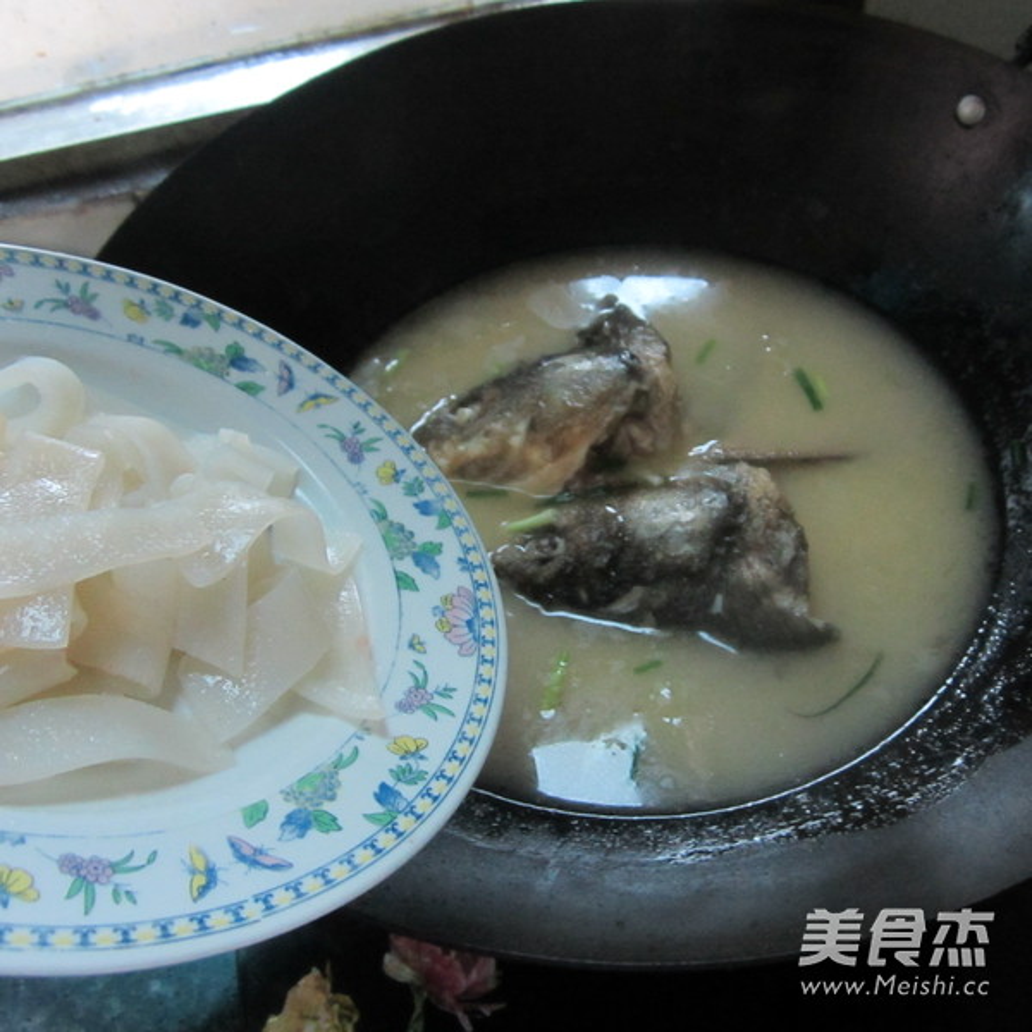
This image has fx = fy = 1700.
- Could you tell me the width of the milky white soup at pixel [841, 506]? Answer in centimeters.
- about 18.2 cm
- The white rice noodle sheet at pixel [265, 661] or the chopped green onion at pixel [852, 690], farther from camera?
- the chopped green onion
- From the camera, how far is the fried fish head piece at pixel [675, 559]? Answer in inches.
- about 21.0 in
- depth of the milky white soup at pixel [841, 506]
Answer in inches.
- about 22.7 in
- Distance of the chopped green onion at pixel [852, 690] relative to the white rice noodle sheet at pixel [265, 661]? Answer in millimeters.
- about 199 mm
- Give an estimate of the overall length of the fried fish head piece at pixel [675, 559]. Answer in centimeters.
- about 9.8 cm
